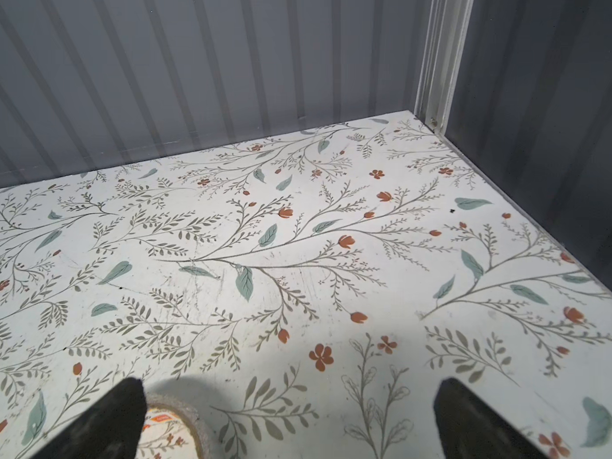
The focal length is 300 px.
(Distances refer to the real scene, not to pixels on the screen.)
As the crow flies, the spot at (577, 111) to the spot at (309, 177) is 10.0 inches.
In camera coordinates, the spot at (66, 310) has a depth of 9.9 inches.
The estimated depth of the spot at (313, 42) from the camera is 15.9 inches.
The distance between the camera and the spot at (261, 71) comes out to 16.4 inches.
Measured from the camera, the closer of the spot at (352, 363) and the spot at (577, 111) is the spot at (352, 363).
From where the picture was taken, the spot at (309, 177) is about 14.2 inches away.
